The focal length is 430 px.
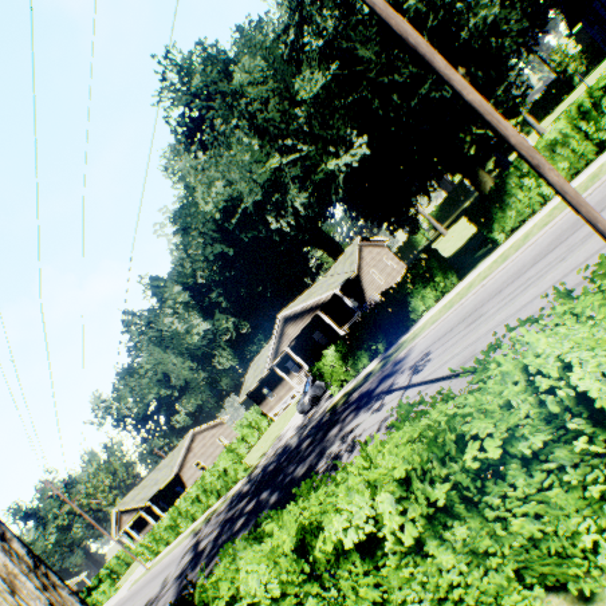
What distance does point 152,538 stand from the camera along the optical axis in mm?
39088

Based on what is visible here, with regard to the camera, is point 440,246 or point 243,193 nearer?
point 440,246

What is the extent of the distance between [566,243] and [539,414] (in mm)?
10595

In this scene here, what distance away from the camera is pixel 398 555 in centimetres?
394

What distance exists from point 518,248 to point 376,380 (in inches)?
307

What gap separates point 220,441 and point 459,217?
4406 cm

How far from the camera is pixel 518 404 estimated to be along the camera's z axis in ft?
10.5

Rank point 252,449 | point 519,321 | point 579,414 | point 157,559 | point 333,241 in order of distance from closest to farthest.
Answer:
point 579,414
point 519,321
point 157,559
point 252,449
point 333,241

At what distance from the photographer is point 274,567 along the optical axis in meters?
4.83

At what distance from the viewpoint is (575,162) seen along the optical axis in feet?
54.0

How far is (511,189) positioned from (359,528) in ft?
56.8

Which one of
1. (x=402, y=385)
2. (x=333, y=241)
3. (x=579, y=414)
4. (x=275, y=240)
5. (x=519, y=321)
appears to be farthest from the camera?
(x=333, y=241)

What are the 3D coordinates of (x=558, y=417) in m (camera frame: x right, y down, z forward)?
(1.81, 0.81, 2.85)

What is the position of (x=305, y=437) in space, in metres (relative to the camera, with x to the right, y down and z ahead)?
(0.15, 7.23, 22.14)

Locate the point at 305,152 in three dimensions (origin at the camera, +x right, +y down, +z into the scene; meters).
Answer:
(0.14, -5.40, 16.51)

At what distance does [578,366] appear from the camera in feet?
8.80

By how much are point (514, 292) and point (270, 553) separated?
402 inches

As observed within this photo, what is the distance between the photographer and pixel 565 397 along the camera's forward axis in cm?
274

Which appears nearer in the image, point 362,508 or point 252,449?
point 362,508

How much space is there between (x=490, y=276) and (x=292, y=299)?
5543 cm

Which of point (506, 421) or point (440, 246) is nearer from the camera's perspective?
point (506, 421)

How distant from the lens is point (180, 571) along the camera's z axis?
2215cm

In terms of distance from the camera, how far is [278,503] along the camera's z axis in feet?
51.6
